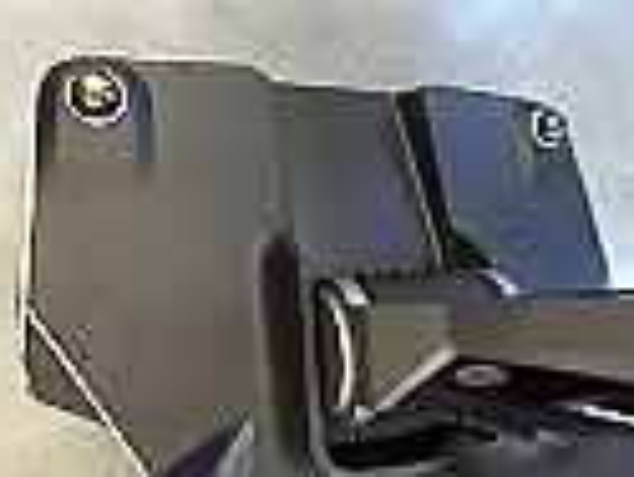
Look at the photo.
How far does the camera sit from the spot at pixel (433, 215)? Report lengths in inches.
21.8in
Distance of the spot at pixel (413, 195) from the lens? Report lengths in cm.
57.1cm
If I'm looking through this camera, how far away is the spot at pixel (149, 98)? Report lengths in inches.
17.6in
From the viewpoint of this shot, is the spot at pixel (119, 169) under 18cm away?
no
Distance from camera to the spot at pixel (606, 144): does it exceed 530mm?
yes
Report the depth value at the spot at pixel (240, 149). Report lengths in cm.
46.3cm
